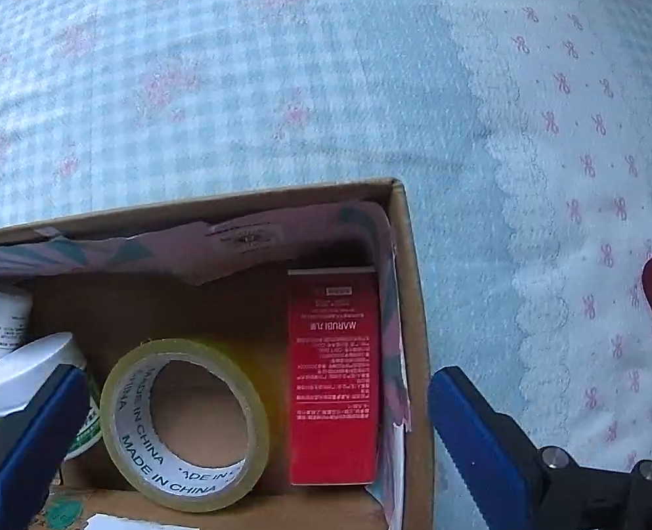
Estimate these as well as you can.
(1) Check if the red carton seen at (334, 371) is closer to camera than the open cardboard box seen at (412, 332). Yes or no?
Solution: No
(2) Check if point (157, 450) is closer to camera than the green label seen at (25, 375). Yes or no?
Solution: No
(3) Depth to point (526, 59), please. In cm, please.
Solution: 23.6 centimetres or so.
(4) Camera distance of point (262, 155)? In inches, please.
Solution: Approximately 9.1 inches.
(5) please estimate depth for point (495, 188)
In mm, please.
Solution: 228 millimetres or so.
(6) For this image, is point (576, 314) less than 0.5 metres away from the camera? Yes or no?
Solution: Yes
